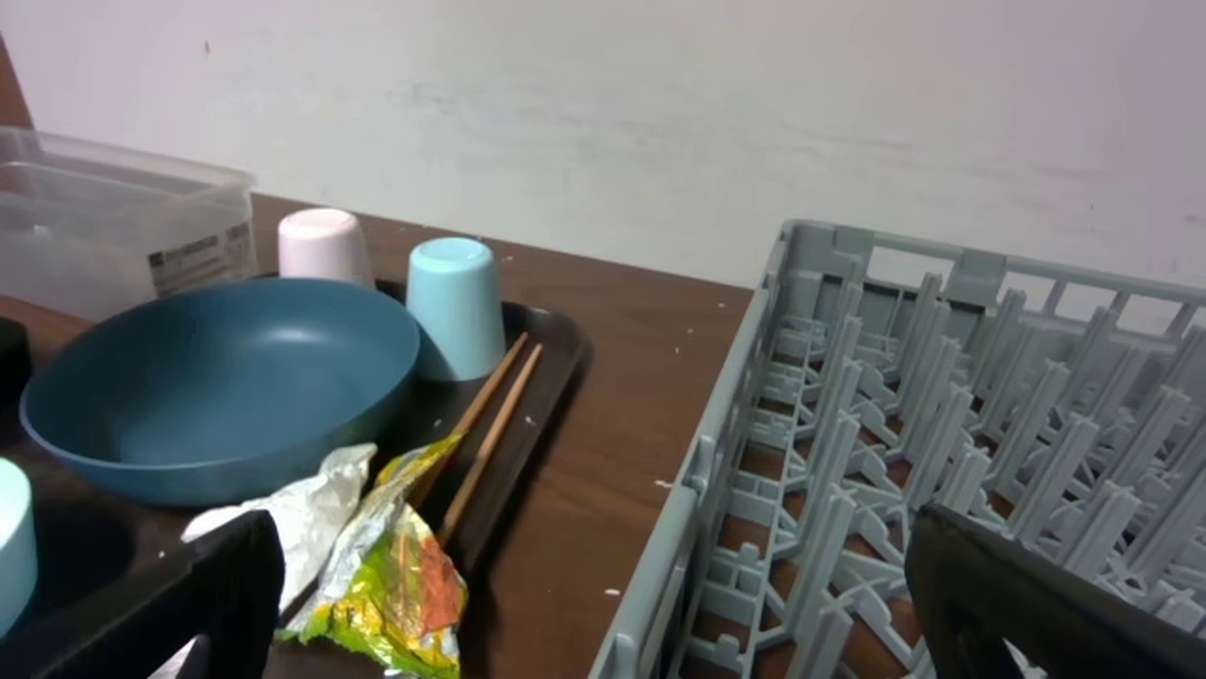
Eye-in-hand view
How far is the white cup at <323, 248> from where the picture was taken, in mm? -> 441
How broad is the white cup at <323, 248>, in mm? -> 62
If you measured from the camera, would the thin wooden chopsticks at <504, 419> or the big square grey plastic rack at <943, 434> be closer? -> big square grey plastic rack
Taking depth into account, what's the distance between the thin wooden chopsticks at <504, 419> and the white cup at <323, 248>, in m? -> 0.190
